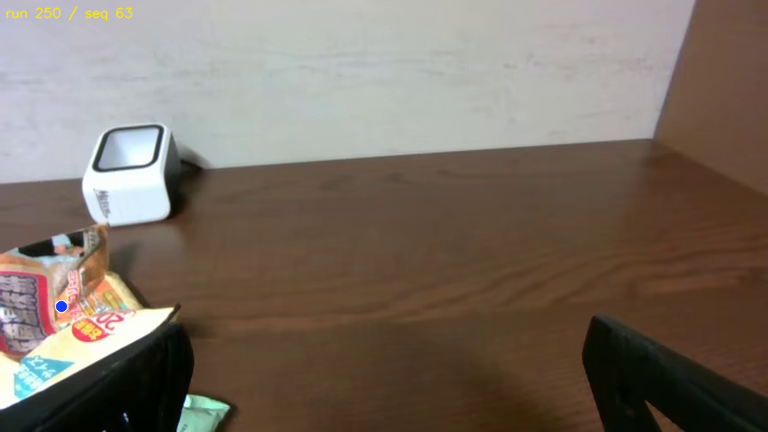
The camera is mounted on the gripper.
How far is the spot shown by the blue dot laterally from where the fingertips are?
My estimate is 26.7 centimeters left.
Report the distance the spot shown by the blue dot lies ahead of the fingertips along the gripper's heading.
The spot shown by the blue dot: 18.6 centimeters.
